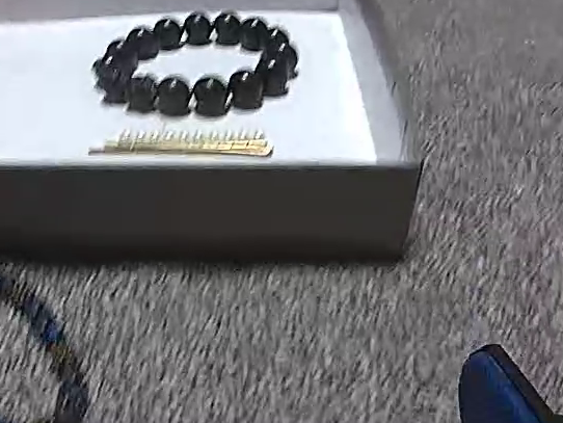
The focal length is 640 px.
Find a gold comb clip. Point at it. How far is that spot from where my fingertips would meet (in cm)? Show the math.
Where the fingertips would meet: at (200, 358), depth: about 12.9 cm
Gold comb clip: at (138, 140), depth: about 24.7 cm
Forward = object depth - fingertip depth = 24.7 - 12.9 = 11.8 cm
Right of the fingertips: about -2.3 cm
Down from the fingertips: about -5.2 cm
Total distance = sqrt(forward^2 + right^2 + down^2) = sqrt(11.8^2 + (-2.3)^2 + (-5.2)^2) = 13.1 cm
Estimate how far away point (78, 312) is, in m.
0.178
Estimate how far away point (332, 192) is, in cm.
17.7
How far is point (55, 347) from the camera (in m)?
0.167
